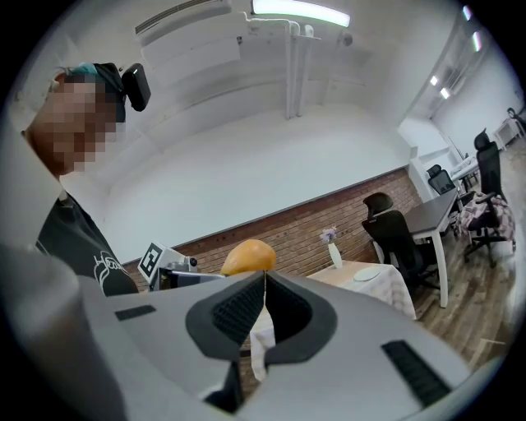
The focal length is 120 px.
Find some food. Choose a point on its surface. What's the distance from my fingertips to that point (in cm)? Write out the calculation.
Where the fingertips would meet: at (256, 268), depth ≈ 10.7 cm
Food: at (247, 256), depth ≈ 16.6 cm
Forward = object depth - fingertip depth = 16.6 - 10.7 = 5.9 cm
Right of the fingertips ≈ -1.6 cm
Down from the fingertips ≈ 1.2 cm
Distance = sqrt(forward^2 + right^2 + down^2) = sqrt(5.9^2 + (-1.6)^2 + 1.2^2) = 6.2 cm
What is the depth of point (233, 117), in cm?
171.7
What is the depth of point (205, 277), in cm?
14.5
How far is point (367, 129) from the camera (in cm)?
159.8
